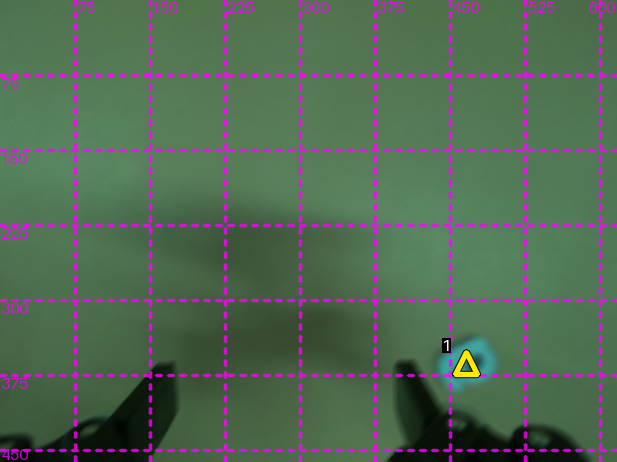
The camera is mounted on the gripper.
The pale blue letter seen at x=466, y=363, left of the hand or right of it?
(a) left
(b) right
b
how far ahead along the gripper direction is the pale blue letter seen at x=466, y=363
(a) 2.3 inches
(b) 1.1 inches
a
